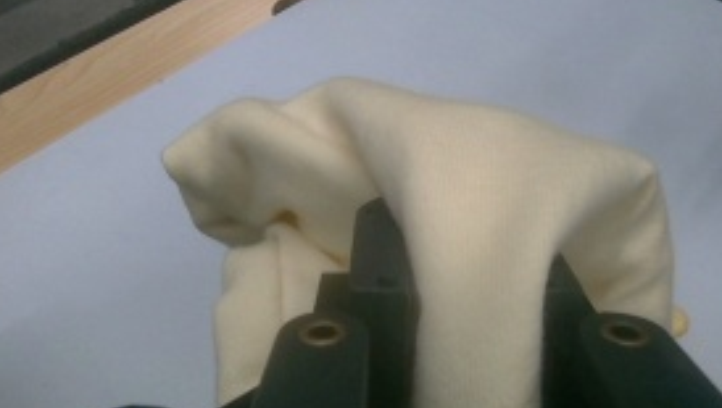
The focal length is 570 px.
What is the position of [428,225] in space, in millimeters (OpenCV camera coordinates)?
(10, 3, 87)

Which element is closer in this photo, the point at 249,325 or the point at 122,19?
the point at 249,325

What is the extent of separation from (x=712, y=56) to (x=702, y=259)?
19.7 centimetres

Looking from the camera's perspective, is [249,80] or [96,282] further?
[249,80]

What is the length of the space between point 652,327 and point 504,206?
0.089 ft

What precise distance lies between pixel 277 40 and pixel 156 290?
224mm

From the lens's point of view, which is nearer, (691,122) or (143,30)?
(691,122)

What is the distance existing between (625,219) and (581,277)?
16mm

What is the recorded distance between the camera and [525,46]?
44.5cm

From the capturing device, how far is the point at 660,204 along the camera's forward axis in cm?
11.0

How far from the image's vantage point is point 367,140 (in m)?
0.109

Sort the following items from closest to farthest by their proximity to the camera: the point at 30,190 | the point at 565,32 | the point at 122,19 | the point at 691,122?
1. the point at 30,190
2. the point at 691,122
3. the point at 565,32
4. the point at 122,19

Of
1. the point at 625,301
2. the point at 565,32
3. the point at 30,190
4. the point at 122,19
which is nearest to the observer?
the point at 625,301

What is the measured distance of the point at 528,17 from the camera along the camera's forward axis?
0.466m

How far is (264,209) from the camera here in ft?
0.483

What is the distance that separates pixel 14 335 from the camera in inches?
12.04

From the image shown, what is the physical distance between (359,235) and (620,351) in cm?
4.4

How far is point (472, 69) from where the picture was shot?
1.408ft

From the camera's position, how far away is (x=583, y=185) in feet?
0.300

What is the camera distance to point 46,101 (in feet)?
1.426

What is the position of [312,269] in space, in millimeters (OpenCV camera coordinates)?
(-12, 16, 139)

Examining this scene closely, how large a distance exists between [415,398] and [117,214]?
0.313 m

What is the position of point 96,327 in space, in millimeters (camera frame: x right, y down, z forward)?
(-141, 66, 308)
